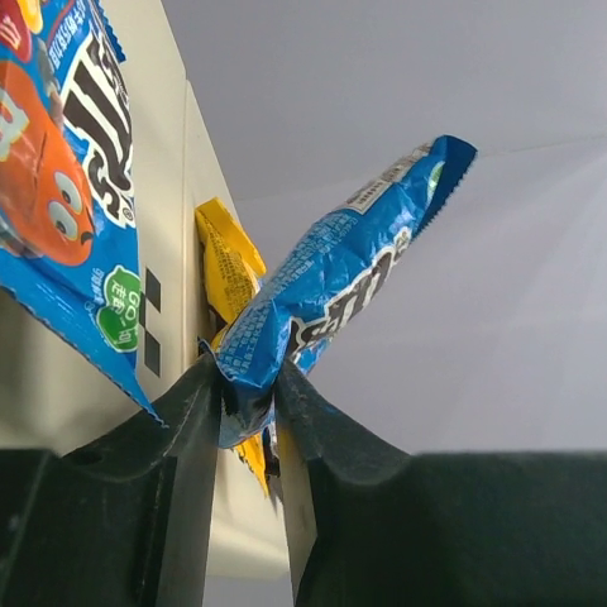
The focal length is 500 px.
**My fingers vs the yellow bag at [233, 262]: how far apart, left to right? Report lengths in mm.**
Left by 7mm.

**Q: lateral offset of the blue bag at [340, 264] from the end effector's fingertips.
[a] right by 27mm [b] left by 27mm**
a

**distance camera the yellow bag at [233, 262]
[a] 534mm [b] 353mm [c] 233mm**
c

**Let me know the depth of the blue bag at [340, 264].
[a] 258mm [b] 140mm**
b

